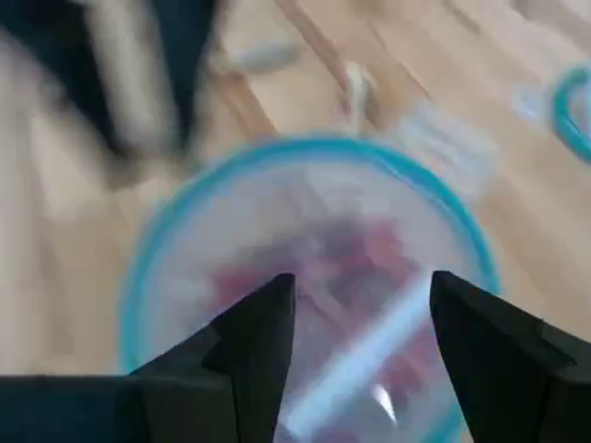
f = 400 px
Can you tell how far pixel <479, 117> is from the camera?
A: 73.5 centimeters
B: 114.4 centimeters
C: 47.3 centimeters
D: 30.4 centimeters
D
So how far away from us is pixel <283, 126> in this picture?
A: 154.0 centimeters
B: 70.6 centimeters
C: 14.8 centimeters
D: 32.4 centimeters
D
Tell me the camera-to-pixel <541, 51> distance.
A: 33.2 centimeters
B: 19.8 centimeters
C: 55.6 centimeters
A
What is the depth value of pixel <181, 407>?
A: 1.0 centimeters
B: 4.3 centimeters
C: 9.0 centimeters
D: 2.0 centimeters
B
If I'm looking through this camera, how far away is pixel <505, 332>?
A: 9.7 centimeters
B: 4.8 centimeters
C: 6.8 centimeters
C
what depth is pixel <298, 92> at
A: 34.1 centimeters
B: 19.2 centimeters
A
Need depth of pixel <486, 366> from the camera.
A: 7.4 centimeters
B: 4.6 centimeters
A
